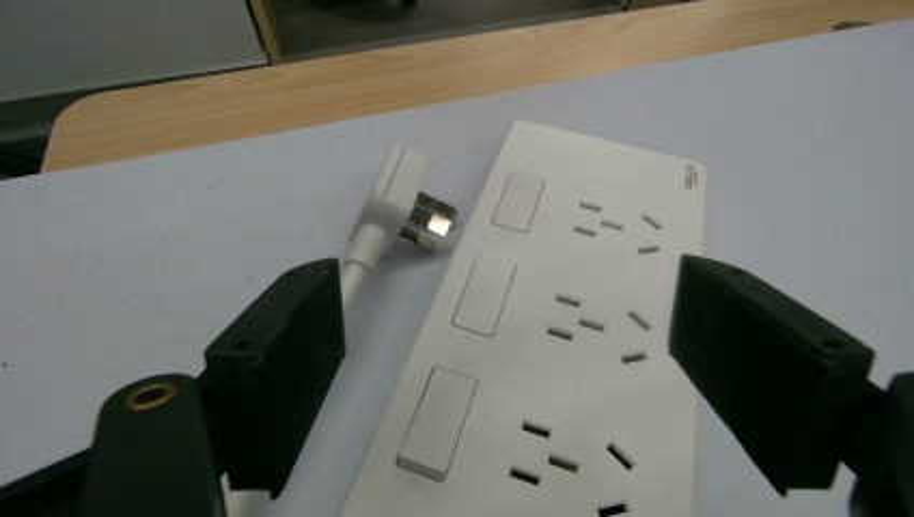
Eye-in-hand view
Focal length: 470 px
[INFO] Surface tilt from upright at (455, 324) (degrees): 89
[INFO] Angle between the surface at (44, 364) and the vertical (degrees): 90
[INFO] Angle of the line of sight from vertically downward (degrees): 35
